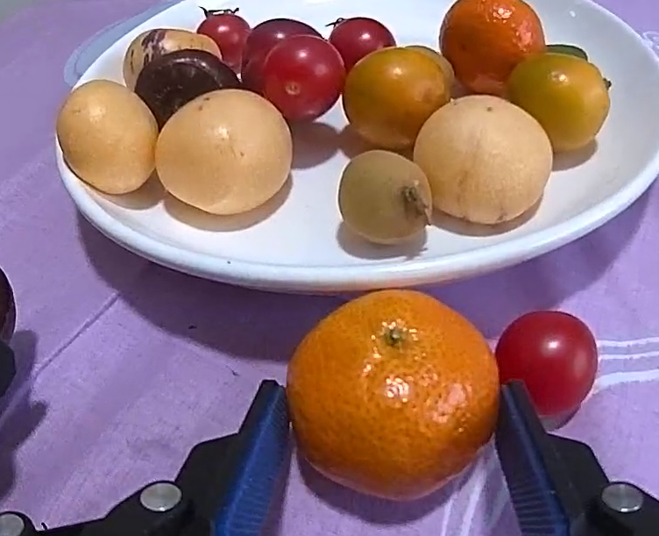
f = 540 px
The camera depth at pixel (x=605, y=265) is 164 millimeters.
The distance from the camera to pixel (x=487, y=486) is 123 millimeters.
Pixel (x=243, y=439) appears at a camera distance of 100 millimeters.
Relative to the camera, pixel (x=558, y=160) sits at a depth of 185 millimeters.
As for pixel (x=151, y=403) and pixel (x=611, y=68), the farther away is pixel (x=611, y=68).
